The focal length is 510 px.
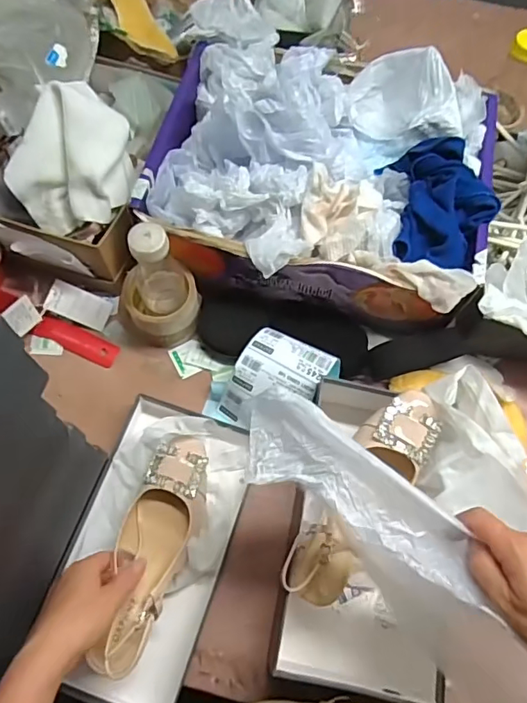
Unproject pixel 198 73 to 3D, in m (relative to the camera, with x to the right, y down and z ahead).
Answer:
(-0.085, -0.365, 0.670)

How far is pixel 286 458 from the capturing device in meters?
0.423

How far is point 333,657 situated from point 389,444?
24.4 centimetres

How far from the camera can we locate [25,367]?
1.074ft

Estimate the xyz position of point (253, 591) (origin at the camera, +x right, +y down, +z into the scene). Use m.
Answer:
(-0.011, 0.267, 0.570)

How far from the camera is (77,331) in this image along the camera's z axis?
27.04 inches

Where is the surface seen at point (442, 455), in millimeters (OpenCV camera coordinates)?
(190, 111, 542)

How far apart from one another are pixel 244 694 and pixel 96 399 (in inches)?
14.72

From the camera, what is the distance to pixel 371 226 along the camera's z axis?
22.49 inches

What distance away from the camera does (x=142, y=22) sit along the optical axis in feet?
2.468

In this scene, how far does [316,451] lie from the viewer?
41.6 cm

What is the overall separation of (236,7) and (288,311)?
0.399m

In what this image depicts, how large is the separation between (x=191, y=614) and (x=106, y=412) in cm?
26.5

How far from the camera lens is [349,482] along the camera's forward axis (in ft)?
1.352

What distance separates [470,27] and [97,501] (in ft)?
3.401

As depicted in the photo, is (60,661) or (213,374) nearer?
(60,661)

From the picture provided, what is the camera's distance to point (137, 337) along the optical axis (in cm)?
68.5

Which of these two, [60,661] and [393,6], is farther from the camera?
[393,6]

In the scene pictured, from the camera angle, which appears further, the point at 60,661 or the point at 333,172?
the point at 333,172

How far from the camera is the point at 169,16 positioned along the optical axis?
0.816 metres

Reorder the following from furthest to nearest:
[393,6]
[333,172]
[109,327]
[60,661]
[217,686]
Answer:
[393,6]
[109,327]
[333,172]
[217,686]
[60,661]

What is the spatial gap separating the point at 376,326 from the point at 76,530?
42.9cm

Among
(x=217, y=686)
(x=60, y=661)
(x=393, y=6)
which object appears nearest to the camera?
(x=60, y=661)
